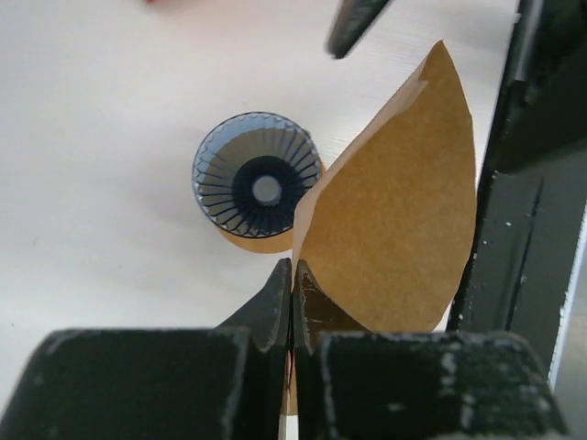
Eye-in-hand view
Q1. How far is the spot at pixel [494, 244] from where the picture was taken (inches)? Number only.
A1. 17.3

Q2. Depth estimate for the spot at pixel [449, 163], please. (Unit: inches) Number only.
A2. 4.9

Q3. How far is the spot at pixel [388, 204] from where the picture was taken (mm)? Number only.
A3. 129

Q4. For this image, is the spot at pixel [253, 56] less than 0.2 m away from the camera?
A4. nope

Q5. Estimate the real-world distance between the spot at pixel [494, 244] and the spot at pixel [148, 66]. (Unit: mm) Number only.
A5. 493

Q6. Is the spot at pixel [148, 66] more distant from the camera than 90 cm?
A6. nope

